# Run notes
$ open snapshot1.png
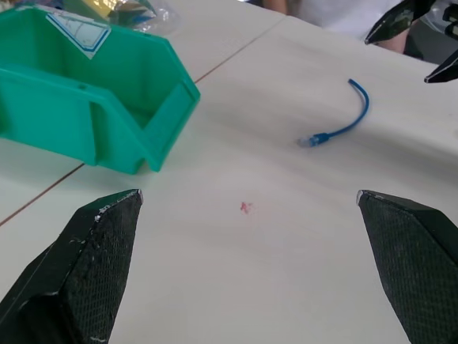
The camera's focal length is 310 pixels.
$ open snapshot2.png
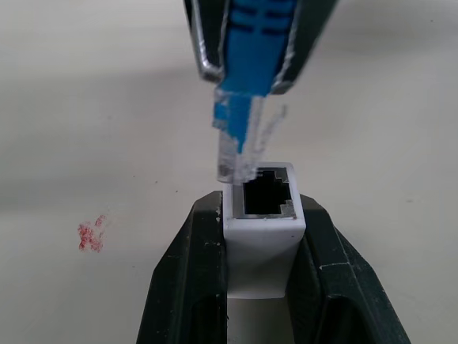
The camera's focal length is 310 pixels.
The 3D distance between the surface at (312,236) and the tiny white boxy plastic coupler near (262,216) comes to 0.4 in.
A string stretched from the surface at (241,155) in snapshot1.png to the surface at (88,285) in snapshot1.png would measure 10.0 in.
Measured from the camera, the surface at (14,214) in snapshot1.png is 8.6 in away.
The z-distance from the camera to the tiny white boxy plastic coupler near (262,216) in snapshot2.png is 2.8 in.
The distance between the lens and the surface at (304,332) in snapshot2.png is 2.7 in.
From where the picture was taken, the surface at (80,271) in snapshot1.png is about 2.4 in away.
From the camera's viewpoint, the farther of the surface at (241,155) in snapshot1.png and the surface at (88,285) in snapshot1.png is the surface at (241,155) in snapshot1.png.
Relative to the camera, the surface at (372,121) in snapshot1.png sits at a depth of 16.1 in.
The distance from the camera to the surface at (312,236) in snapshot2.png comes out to 2.7 in.
